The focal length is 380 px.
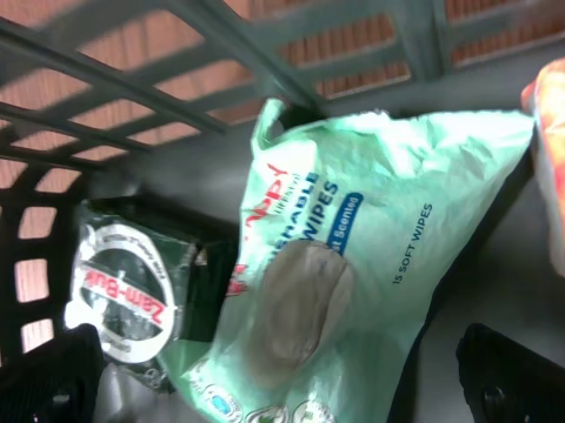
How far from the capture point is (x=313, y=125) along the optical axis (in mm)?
116

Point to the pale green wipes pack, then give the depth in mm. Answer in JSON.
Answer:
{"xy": [367, 235], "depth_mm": 104}

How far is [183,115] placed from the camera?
12.2 cm

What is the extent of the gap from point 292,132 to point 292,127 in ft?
0.041

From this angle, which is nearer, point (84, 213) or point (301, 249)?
point (301, 249)

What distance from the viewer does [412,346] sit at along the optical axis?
12.7 centimetres

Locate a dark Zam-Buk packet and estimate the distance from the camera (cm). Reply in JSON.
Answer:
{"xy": [126, 300], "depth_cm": 15.2}

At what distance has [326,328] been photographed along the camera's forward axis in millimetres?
106

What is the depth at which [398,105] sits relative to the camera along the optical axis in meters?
0.119

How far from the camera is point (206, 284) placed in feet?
0.466

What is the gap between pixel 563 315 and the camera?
0.109 m

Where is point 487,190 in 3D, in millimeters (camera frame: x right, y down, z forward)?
(54, -5, 101)

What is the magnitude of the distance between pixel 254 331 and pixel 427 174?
6.5 cm

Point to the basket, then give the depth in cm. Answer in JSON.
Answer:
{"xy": [250, 47], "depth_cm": 8.5}

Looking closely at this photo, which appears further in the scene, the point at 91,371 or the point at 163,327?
the point at 163,327

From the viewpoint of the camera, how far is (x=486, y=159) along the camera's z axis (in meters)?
0.099

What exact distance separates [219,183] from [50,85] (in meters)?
0.073

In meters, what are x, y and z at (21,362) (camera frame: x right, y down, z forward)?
(-0.051, 0.030, 0.073)

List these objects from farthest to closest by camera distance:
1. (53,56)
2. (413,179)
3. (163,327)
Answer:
(163,327) > (413,179) > (53,56)

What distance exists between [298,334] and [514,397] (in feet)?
0.175
